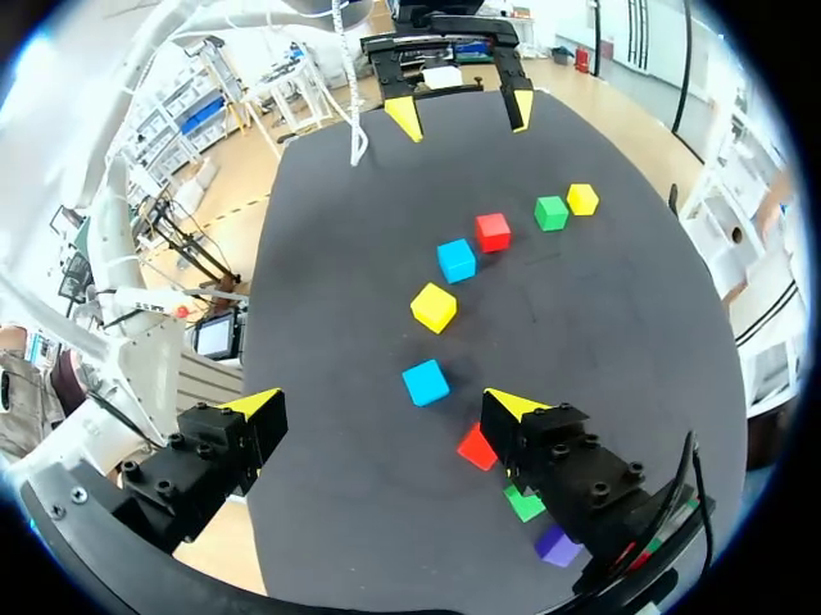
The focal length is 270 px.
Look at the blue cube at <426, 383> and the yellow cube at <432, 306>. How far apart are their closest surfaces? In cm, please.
3.3
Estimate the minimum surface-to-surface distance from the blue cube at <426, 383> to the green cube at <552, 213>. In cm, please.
20.2
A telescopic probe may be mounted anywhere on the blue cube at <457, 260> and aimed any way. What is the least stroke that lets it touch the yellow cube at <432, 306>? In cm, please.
2.1
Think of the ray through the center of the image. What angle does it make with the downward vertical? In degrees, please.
27
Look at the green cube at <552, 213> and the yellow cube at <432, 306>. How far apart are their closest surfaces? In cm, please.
14.9
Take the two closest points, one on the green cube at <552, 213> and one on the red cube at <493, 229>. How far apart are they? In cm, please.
5.1
